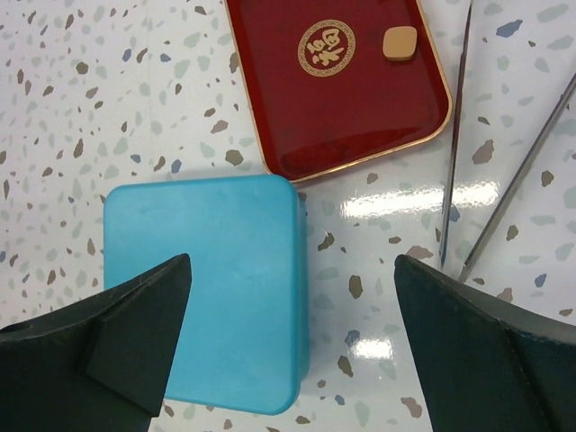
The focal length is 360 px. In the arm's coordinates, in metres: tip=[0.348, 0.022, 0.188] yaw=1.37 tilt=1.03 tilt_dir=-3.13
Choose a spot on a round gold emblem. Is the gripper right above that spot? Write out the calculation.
Round gold emblem: at (327, 47)
Spot straight below the gripper: (360, 262)
Offset right in the picture ≈ -0.024 m
Offset up in the picture ≈ 0.202 m
Picture right, in the arm's axes = (cos(yaw), sin(yaw)) = (cos(1.37), sin(1.37)) = (0.199, 0.980)
Picture up, in the arm's axes = (-sin(yaw), cos(yaw)) = (-0.980, 0.199)
Move = offset right × picture right + offset up × picture up = -0.024 × (0.199, 0.980) + 0.202 × (-0.980, 0.199) = (-0.203, 0.017) m
New position = tip + move = (0.348, 0.022) + (-0.203, 0.017) = (0.145, 0.039) m
Length of the move = √((-0.203)² + 0.017²) = 0.204 m
Lined up (within 0.02 m)? 0.204 ≥ 0.02, so no
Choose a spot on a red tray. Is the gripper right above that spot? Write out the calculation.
Red tray: at (343, 107)
Spot straight below the gripper: (360, 262)
Offset right in the picture ≈ -0.010 m
Offset up in the picture ≈ 0.142 m
Picture right, in the arm's axes = (cos(yaw), sin(yaw)) = (cos(1.37), sin(1.37)) = (0.199, 0.980)
Picture up, in the arm's axes = (-sin(yaw), cos(yaw)) = (-0.980, 0.199)
Move = offset right × picture right + offset up × picture up = -0.010 × (0.199, 0.980) + 0.142 × (-0.980, 0.199) = (-0.141, 0.018) m
New position = tip + move = (0.348, 0.022) + (-0.141, 0.018) = (0.207, 0.040) m
Length of the move = √((-0.141)² + 0.018²) = 0.142 m
Lined up (within 0.02 m)? 0.142 ≥ 0.02, so no
